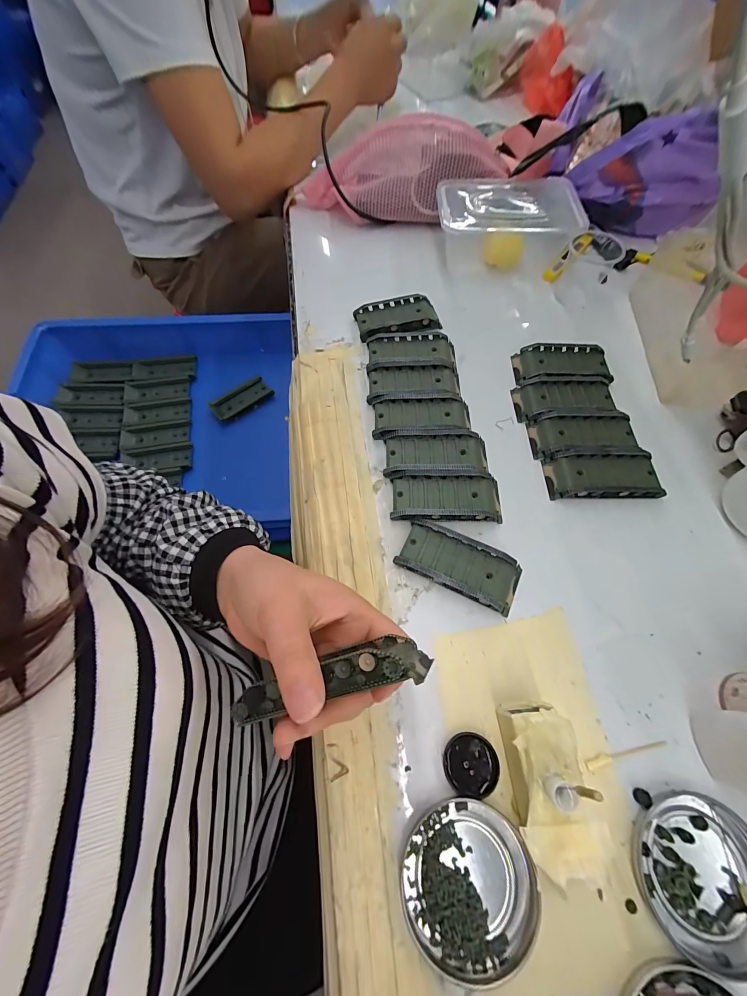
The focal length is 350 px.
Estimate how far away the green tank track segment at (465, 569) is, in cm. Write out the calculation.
Edges: (406, 538), (515, 591)
Real size ≈ 9.9 cm
Size in the image = sqrt((515 - 406)^2 + (591 - 538)^2) = 121 px
Depth = focal length * real size / size in the image = 350 * 9.9 / 121 = 28.6 cm
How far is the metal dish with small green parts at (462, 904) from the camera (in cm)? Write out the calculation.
Edges: (472, 799), (472, 987)
Real size ≈ 11.2 cm
Size in the image = 987 - 799 = 188 px
Depth = focal length * real size / size in the image = 350 * 11.2 / 188 = 20.9 cm
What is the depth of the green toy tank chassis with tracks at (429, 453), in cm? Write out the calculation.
Edges: (386, 456), (486, 455)
Real size ≈ 9.5 cm
Size in the image = sqrt((486 - 386)^2 + (456 - 455)^2) = 100 px
Depth = focal length * real size / size in the image = 350 * 9.5 / 100 = 33.2 cm
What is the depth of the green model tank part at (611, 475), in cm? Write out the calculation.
Edges: (545, 477), (657, 476)
Real size ≈ 10.2 cm
Size in the image = sqrt((657 - 545)^2 + (477 - 476)^2) = 112 px
Depth = focal length * real size / size in the image = 350 * 10.2 / 112 = 31.9 cm
